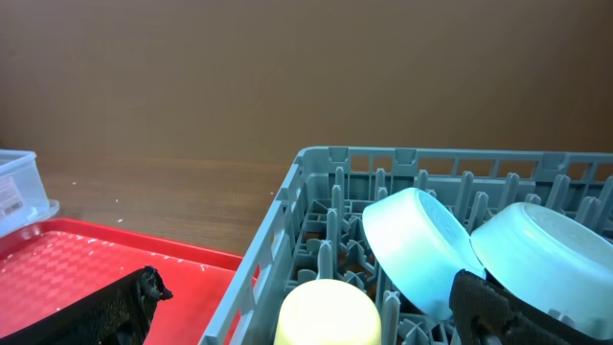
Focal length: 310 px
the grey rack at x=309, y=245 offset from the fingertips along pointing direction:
23.1cm
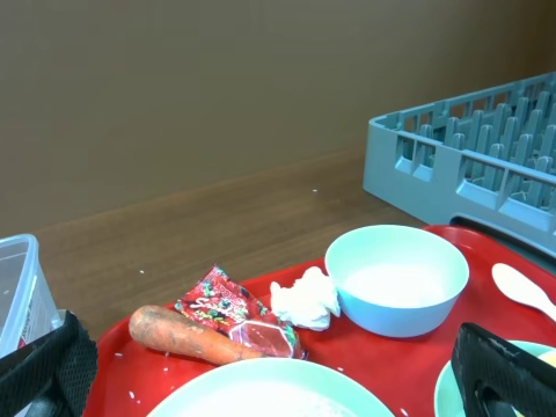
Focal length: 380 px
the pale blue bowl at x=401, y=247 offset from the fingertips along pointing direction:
24.8cm
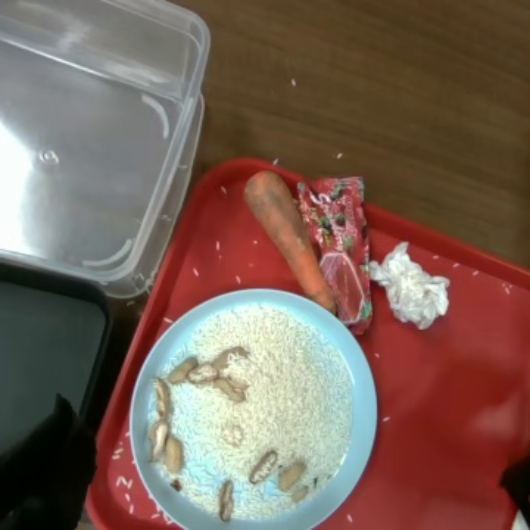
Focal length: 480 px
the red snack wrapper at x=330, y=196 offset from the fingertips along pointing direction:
31.4cm
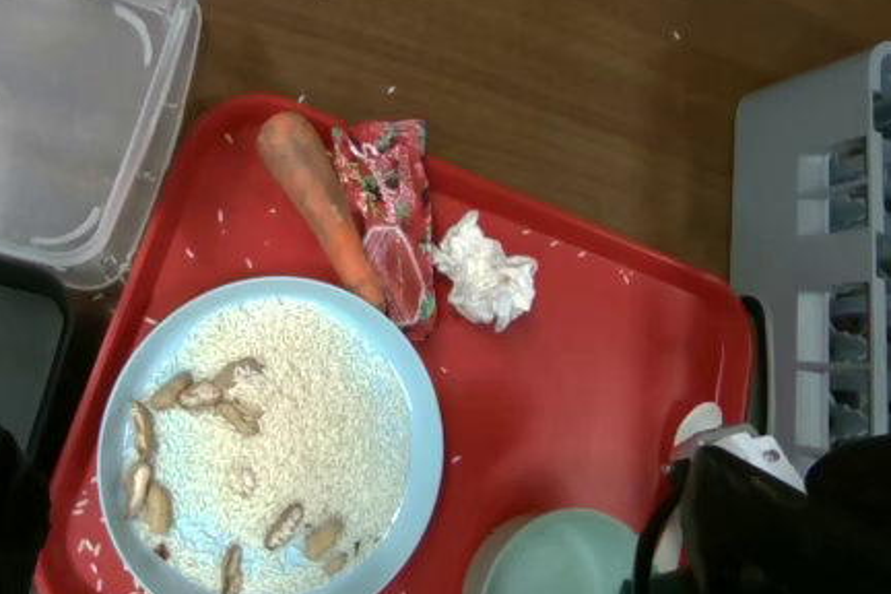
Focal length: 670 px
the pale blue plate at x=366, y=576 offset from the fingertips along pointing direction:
17.8cm
